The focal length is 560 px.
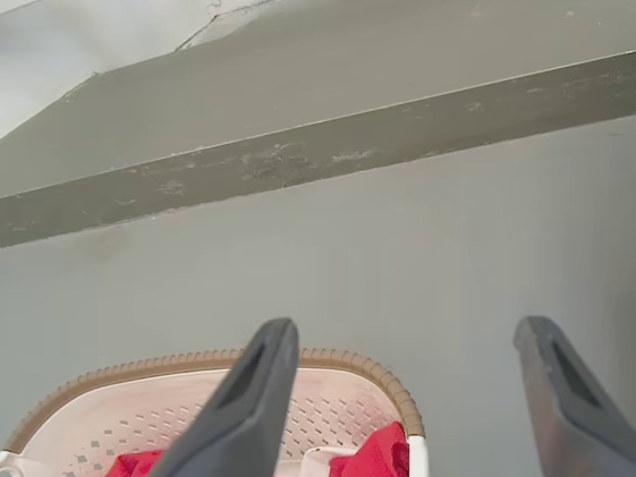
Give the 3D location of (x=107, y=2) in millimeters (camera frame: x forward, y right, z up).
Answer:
(835, -286, 323)

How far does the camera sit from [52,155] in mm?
746

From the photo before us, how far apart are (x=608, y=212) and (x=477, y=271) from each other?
0.124 meters

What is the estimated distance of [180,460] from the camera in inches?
2.94

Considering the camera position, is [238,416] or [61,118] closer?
[238,416]

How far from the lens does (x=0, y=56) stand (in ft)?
2.597

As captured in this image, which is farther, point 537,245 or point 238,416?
point 537,245

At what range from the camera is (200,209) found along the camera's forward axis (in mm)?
680

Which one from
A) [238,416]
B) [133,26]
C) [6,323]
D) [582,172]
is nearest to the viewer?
[238,416]

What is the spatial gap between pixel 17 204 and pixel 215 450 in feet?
2.423

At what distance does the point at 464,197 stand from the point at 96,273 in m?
0.430

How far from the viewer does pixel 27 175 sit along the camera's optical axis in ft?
2.419

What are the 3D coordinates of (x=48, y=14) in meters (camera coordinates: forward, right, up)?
(0.802, -0.351, 0.293)

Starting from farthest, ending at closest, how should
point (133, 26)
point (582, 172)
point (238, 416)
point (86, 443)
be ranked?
point (133, 26), point (582, 172), point (86, 443), point (238, 416)

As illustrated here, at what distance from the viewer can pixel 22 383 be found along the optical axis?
1.986 feet

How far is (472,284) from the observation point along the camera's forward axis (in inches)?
18.36

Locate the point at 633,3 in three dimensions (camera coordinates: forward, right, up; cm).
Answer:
(52.1, 30.5, 22.8)

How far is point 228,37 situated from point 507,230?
0.489 meters

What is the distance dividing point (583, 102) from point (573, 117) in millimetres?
17

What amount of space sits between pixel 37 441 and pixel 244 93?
0.441 meters

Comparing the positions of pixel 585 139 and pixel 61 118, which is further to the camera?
pixel 61 118

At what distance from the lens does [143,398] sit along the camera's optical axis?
1.182 ft

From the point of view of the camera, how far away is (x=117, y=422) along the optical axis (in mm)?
371
